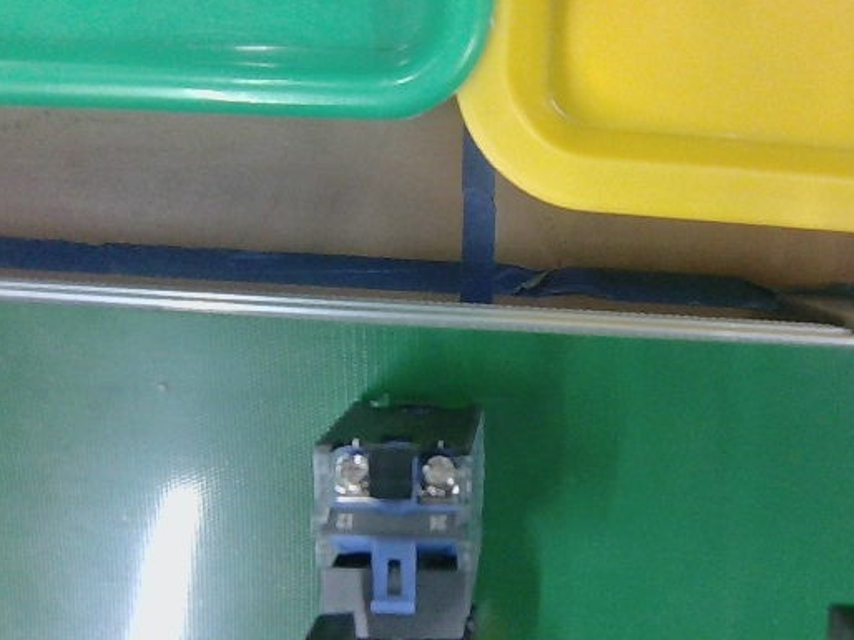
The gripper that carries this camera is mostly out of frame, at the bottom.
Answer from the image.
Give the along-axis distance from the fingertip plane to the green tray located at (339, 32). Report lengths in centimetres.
The green tray located at (339, 32) is 7.1 cm ahead.
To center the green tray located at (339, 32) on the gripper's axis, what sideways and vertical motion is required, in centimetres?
In gripper coordinates, pointing the fingers straight at the green tray located at (339, 32) calls for a shift of 6.5 cm left and 13.9 cm up.
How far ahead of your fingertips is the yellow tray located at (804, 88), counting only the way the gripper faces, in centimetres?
Roughly 7.8 cm ahead of the tips.
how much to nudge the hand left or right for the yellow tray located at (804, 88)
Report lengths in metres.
0.067 m right, more or less.
